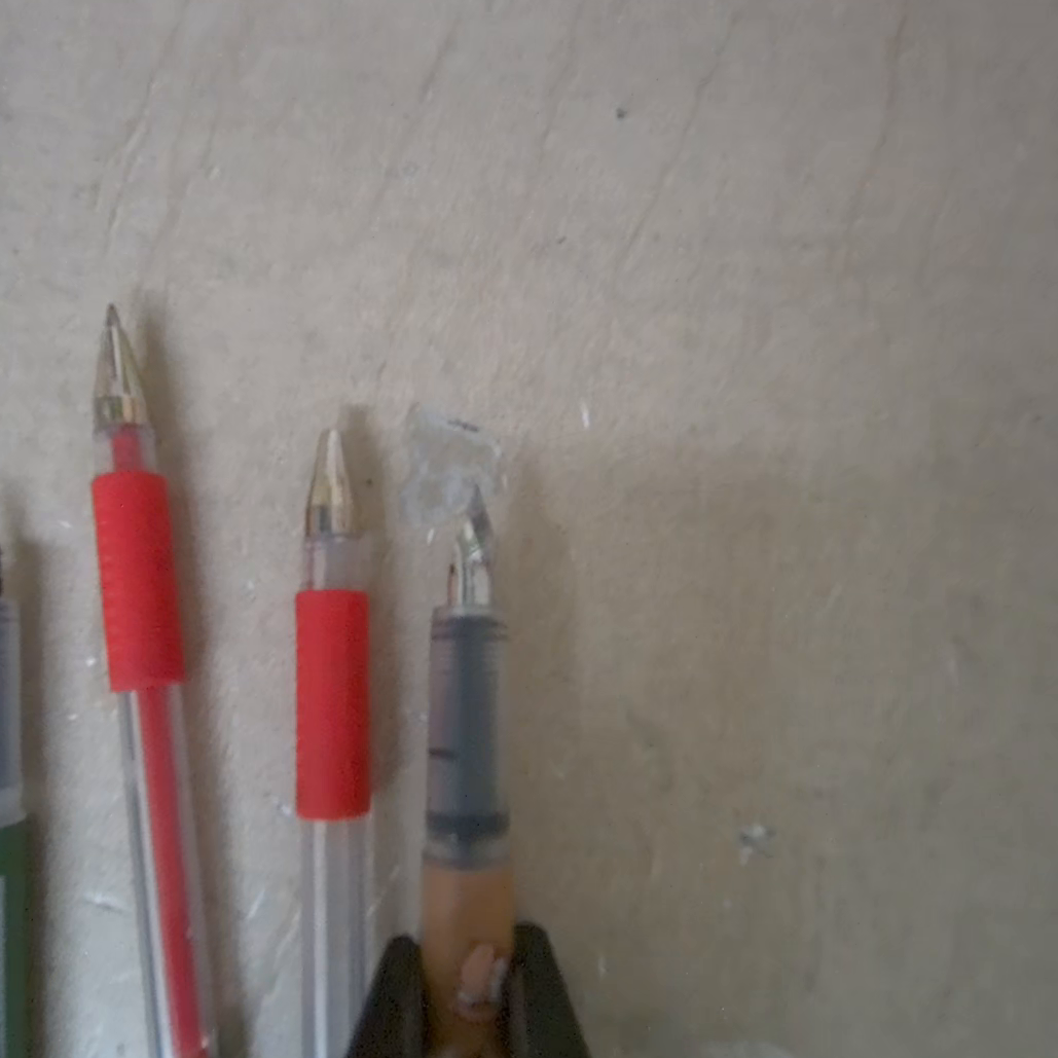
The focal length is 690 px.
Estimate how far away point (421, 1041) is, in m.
0.078
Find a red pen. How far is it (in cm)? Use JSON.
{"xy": [134, 507], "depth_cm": 10.0}
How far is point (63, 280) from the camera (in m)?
0.114
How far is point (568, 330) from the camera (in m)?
0.107
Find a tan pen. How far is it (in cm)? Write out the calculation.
Location: (469, 876)
Endpoints: (424, 846), (508, 848)
Size in pixels = sqrt((508 - 424)^2 + (848 - 846)^2) = 84 px
Physical size: about 1.1 cm
Depth = focal length * physical size / size in pixels = 690 * 1.1 / 84 = 9.0 cm
